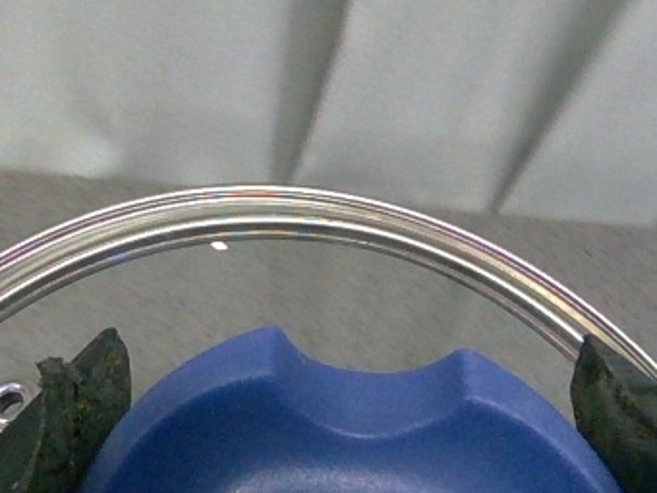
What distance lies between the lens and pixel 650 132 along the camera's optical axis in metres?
0.42

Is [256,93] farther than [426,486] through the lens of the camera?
Yes

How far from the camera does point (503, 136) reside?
0.43 meters

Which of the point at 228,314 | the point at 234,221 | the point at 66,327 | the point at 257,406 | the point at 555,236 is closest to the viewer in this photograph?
the point at 257,406

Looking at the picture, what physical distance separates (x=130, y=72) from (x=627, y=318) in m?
0.29

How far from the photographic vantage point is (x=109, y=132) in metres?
0.40

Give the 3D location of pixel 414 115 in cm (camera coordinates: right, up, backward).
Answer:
(4.3, 6.7, -39.4)

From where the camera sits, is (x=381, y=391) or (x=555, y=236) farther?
(x=555, y=236)

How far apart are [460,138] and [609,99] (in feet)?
0.25

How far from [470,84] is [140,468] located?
344mm

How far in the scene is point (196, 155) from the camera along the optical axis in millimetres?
408

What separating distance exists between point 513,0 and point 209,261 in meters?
0.19

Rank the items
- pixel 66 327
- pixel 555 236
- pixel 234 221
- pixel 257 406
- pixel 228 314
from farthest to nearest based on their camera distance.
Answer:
pixel 555 236, pixel 228 314, pixel 66 327, pixel 234 221, pixel 257 406

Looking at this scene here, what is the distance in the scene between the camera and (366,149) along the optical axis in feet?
1.34

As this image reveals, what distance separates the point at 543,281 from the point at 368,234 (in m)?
0.03

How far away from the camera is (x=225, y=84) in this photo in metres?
0.37

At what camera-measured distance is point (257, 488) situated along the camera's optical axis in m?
0.08

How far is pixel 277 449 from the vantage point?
0.267ft

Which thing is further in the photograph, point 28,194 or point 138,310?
point 28,194

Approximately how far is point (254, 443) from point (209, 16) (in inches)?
11.51

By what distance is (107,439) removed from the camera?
81 mm

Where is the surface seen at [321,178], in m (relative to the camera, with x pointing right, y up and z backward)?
(-0.004, 0.037, -0.425)

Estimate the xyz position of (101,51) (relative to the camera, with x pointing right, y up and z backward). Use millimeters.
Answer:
(-109, 94, -361)
